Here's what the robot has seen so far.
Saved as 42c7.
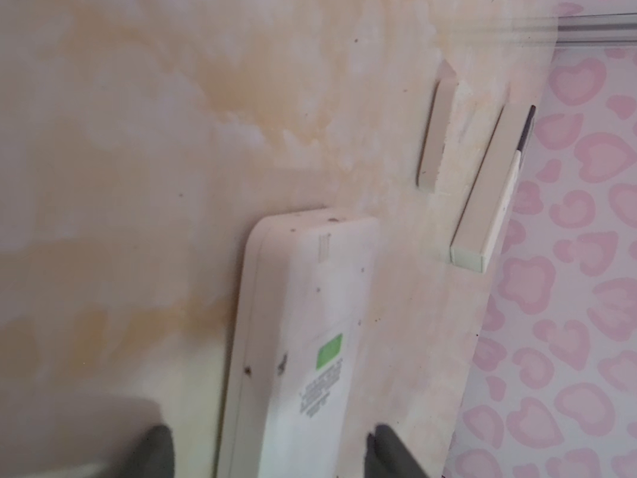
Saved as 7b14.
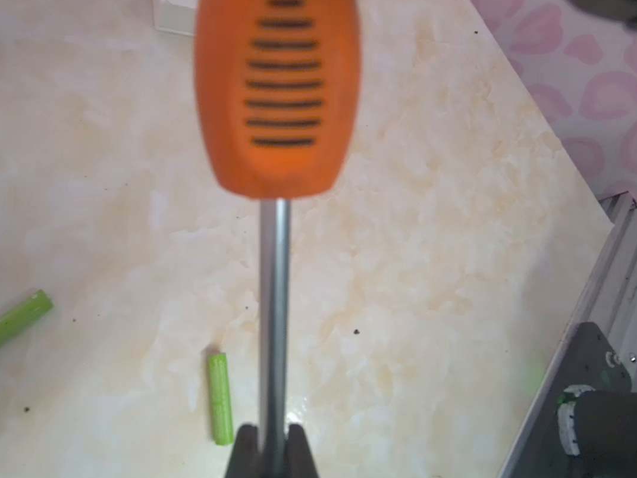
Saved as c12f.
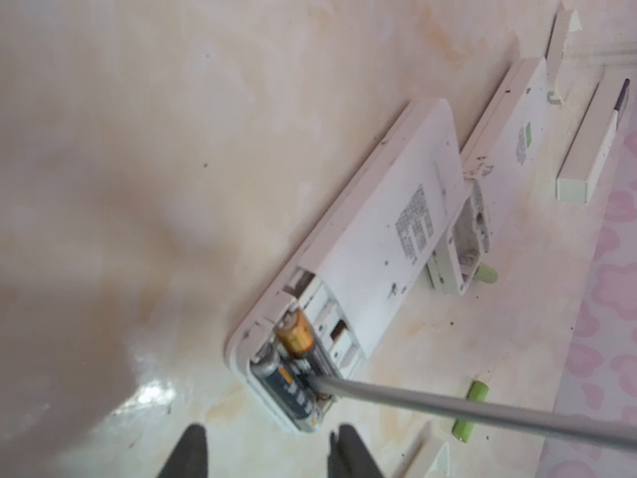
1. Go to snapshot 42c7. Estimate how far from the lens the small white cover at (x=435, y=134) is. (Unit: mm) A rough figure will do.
Somewhere near 212 mm.
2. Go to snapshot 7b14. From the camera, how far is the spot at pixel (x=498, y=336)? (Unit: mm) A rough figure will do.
I'd say 359 mm.
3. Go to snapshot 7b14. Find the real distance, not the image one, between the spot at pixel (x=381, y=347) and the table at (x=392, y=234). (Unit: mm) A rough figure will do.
Estimated: 82 mm.
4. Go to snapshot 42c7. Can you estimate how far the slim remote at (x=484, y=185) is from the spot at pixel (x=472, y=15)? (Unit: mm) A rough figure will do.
Best guess: 145 mm.
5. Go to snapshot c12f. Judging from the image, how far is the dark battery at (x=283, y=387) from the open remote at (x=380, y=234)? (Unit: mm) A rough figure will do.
Close to 59 mm.
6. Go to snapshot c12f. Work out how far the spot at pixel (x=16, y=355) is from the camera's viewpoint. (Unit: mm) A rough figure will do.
Looks like 75 mm.
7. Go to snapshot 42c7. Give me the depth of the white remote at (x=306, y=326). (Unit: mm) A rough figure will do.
It's roughly 107 mm from the lens.
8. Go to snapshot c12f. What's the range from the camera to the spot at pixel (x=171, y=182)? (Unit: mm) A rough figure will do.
Close to 95 mm.
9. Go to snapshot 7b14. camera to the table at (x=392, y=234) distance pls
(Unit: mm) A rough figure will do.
The table at (x=392, y=234) sits about 323 mm away.
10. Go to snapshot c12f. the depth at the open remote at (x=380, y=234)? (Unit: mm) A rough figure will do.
Roughly 145 mm.
